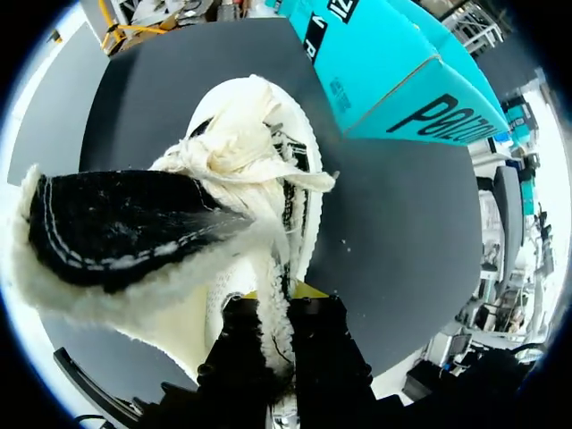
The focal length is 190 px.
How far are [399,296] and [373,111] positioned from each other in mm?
240

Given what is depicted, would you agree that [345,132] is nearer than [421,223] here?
Yes

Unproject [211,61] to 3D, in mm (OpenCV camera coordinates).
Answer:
(-107, -212, 187)

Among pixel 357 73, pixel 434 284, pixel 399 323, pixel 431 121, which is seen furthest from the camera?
pixel 434 284

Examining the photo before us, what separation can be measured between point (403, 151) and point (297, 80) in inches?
7.19

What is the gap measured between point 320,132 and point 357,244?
0.137 m

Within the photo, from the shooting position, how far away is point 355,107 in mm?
168

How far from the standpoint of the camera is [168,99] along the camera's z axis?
0.570 ft

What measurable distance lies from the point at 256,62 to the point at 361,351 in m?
0.432

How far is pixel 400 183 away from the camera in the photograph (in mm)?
227

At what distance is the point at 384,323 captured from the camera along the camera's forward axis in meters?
0.208

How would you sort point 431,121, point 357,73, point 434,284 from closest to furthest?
point 357,73, point 431,121, point 434,284

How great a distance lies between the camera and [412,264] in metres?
0.223

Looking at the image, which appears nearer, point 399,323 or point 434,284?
point 399,323

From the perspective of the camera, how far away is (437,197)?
24.5 centimetres

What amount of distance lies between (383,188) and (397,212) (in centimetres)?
3.8

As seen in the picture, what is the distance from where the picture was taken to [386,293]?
210 mm

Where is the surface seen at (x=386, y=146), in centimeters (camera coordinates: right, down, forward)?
(13.8, -9.2, 22.6)

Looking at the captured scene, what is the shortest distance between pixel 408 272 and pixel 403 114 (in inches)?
8.16

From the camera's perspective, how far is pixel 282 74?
0.204m

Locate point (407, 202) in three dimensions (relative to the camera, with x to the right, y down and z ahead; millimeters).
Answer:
(168, -13, 227)

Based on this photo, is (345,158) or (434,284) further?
(434,284)

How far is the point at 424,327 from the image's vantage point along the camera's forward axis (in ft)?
0.750
